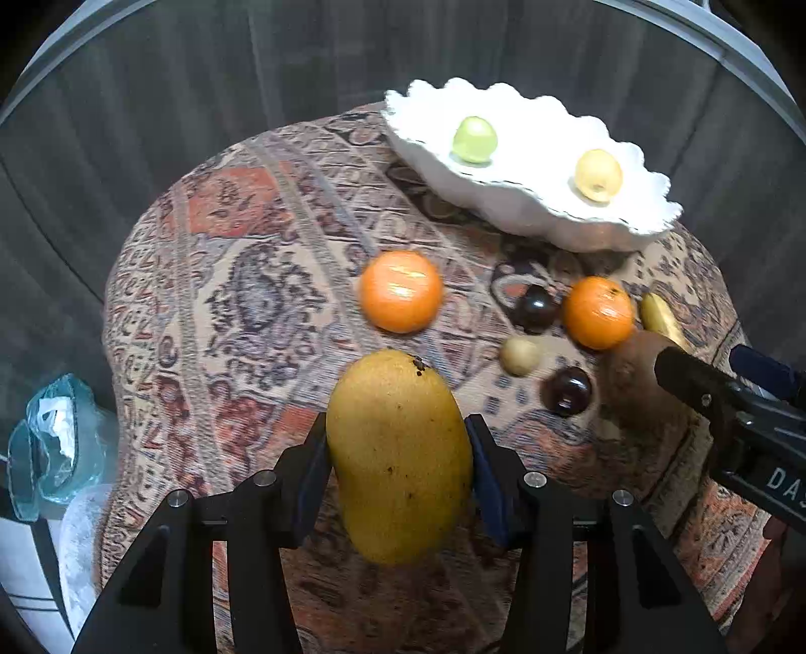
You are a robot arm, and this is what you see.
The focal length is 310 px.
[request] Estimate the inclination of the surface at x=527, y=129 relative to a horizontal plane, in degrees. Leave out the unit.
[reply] 38
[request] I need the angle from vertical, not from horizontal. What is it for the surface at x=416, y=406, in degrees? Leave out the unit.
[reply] 80
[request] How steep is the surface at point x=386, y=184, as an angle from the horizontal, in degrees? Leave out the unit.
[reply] 0
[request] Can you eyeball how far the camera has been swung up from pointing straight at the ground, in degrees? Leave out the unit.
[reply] 32
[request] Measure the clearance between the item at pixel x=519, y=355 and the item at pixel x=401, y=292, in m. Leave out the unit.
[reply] 0.039
